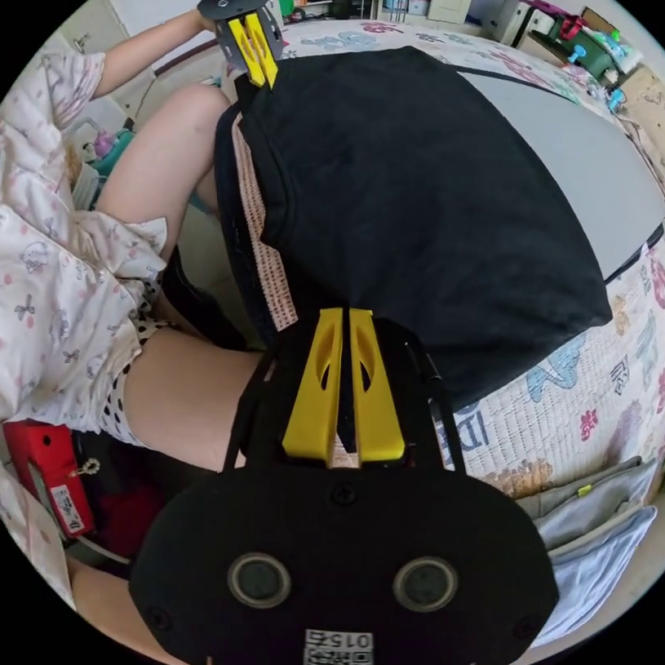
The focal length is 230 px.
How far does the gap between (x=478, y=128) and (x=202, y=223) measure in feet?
4.332

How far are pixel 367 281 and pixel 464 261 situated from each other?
0.455 ft

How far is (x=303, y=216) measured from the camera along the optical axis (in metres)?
0.288

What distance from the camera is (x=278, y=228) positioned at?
30.0 centimetres

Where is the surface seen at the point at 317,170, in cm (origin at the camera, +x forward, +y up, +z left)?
(28.7, 23.8, 2.6)

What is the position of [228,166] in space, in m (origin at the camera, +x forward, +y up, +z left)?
(0.347, 0.313, 0.207)

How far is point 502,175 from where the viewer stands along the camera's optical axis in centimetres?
26.6

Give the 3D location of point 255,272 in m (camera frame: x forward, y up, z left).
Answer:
(0.332, 0.089, 0.118)

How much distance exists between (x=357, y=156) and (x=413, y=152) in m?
0.090

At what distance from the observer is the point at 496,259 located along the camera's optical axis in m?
0.263

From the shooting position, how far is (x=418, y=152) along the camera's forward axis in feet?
0.907

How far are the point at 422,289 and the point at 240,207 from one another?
12.69 inches

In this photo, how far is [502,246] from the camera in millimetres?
263

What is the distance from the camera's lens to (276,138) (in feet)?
0.969

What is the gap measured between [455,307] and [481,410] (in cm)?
15.6

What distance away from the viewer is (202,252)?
1061 millimetres

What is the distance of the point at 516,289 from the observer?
260mm

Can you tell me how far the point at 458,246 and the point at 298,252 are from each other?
22.0 cm
